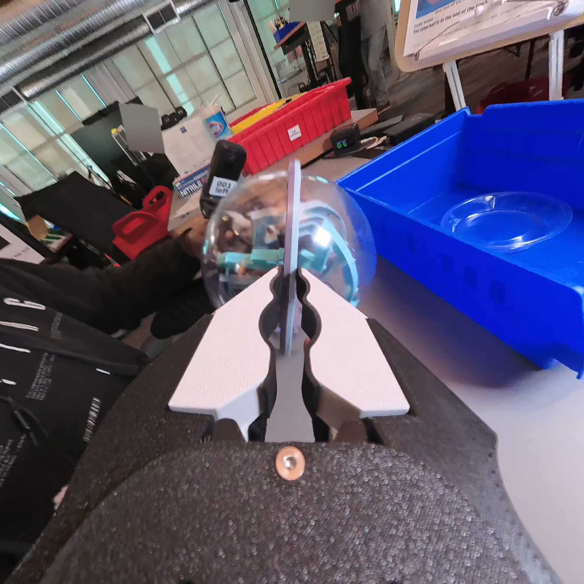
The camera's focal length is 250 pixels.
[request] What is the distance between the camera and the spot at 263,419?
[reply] Measured from the camera, the spot at 263,419 is 24.4 cm away.
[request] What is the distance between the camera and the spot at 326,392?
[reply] Measured from the camera, the spot at 326,392 is 6.8 cm away.
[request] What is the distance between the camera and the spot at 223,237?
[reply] Measured from the camera, the spot at 223,237 is 17.0 cm away.
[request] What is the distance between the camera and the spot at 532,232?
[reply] Measured from the camera, the spot at 532,232 is 26.9 cm away.
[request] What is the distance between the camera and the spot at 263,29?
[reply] Measured from the camera, the spot at 263,29 is 477.5 cm away.
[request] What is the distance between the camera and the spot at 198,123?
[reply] Measured from the camera, the spot at 198,123 is 104.2 cm away.
